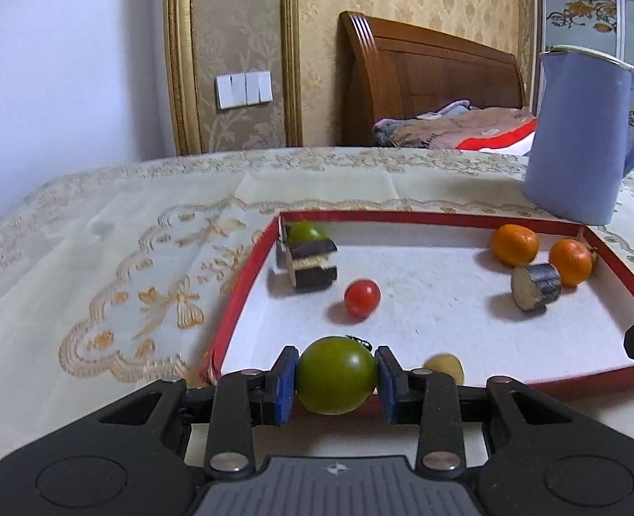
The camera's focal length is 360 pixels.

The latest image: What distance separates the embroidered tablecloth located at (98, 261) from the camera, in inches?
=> 13.3 inches
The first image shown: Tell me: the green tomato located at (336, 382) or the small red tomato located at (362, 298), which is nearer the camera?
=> the green tomato
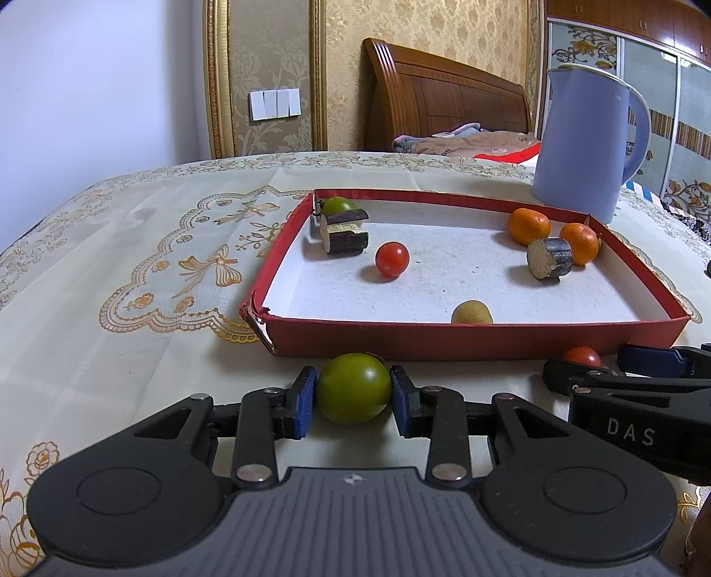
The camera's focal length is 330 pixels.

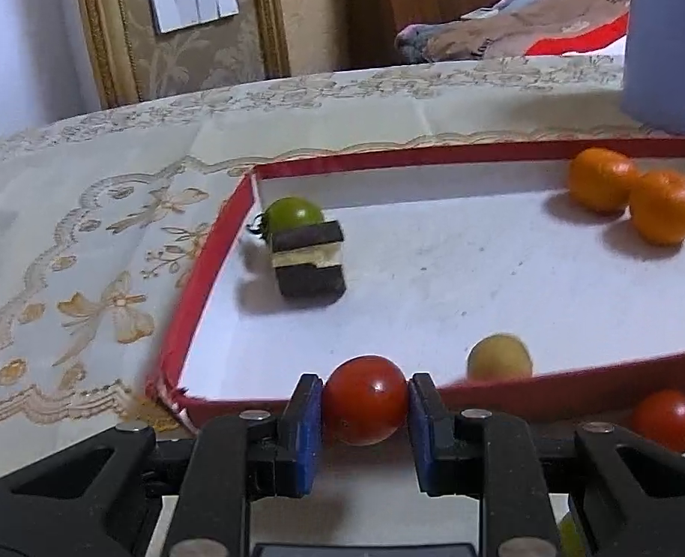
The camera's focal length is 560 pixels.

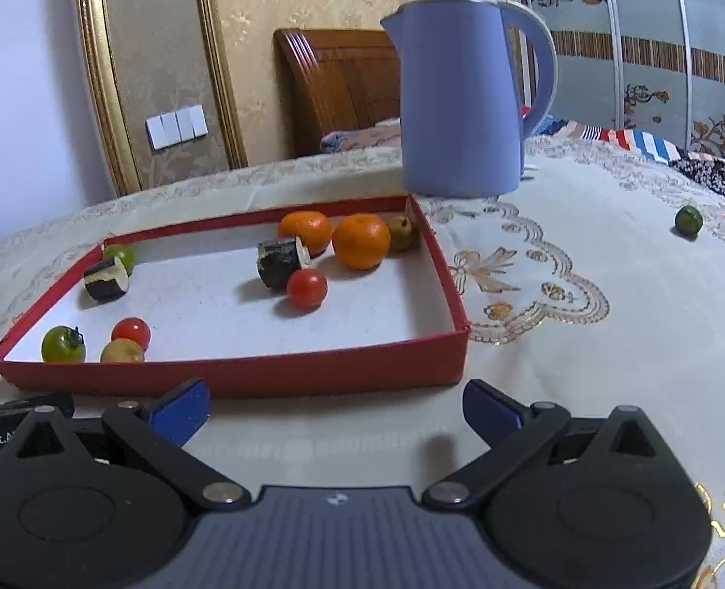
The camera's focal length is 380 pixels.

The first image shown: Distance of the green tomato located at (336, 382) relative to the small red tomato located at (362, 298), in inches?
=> 4.8 inches
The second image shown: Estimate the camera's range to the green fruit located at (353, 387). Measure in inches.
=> 5.2 inches
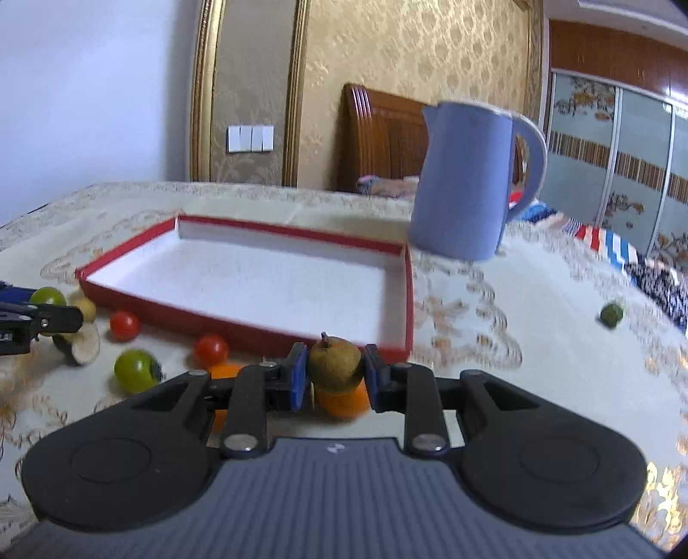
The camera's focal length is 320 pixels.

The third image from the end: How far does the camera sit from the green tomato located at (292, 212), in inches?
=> 11.5 inches
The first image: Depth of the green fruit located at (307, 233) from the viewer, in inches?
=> 11.9 inches
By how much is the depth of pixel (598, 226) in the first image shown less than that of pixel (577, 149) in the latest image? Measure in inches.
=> 83.7 inches
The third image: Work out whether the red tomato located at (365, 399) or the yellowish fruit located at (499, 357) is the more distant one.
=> the yellowish fruit
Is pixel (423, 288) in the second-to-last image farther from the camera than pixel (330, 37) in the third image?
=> no
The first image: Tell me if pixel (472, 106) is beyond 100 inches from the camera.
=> no
